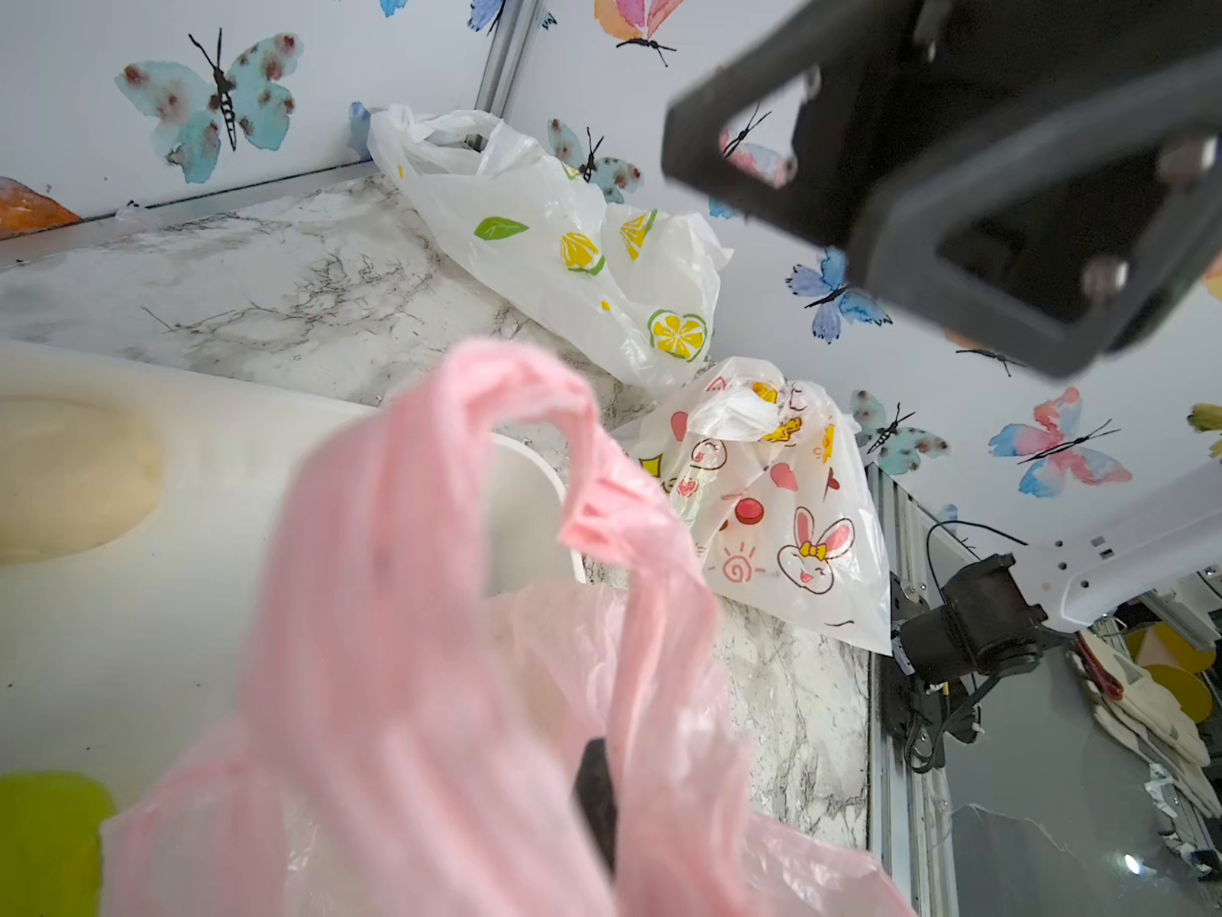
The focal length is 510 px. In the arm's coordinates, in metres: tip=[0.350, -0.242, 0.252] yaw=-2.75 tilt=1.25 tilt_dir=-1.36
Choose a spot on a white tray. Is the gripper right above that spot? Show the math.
White tray: at (79, 663)
Spot straight below the gripper: (383, 887)
Offset right in the image ≈ -0.159 m
Offset up in the image ≈ 0.072 m
Image right, in the arm's axes = (cos(yaw), sin(yaw)) = (cos(-2.75), sin(-2.75)) = (-0.924, -0.382)
Image up, in the arm's axes = (-sin(yaw), cos(yaw)) = (0.382, -0.924)
Move = offset right · image right + offset up · image up = -0.159 · (-0.924, -0.382) + 0.072 · (0.382, -0.924) = (0.174, -0.006) m
Target = tip + move = (0.350, -0.242) + (0.174, -0.006) = (0.524, -0.248) m
Length of the move = √(0.174² + (-0.006)²) = 0.174 m
Lined up (within 0.02 m)? 0.174 ≥ 0.02, so no
